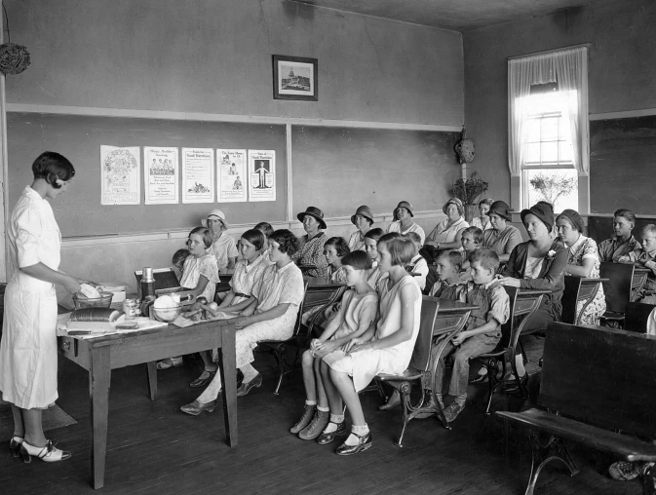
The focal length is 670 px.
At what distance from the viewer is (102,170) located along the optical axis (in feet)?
24.2

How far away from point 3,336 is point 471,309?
271 centimetres

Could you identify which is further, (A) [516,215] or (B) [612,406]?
(A) [516,215]

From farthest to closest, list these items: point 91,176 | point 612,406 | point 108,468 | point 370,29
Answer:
point 370,29 → point 91,176 → point 108,468 → point 612,406

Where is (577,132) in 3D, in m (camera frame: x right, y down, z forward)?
(3.59, -1.66, 9.56)

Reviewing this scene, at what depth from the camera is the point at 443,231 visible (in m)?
8.48

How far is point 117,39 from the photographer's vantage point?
7.43m

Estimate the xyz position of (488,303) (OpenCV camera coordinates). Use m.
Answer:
(1.07, 0.37, 4.44)

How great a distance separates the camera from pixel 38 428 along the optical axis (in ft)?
12.1

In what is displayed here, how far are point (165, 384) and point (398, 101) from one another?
21.4ft

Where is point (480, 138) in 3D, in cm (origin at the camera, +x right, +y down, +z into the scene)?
(251, -179, 1097)

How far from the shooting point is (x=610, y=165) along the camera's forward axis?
9.23m

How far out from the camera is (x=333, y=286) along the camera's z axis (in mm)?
5278

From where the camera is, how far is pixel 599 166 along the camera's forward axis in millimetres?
9375

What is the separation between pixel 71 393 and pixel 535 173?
770cm

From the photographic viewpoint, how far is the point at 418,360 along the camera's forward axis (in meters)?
4.00

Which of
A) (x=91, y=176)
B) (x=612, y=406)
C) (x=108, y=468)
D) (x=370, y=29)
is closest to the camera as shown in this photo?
(x=612, y=406)

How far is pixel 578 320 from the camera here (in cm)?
523

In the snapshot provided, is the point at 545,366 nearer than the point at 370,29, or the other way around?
the point at 545,366

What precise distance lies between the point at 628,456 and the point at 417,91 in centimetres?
849

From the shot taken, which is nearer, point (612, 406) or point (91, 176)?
point (612, 406)

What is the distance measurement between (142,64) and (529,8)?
5563 mm

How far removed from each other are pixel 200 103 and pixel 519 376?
5.22 meters
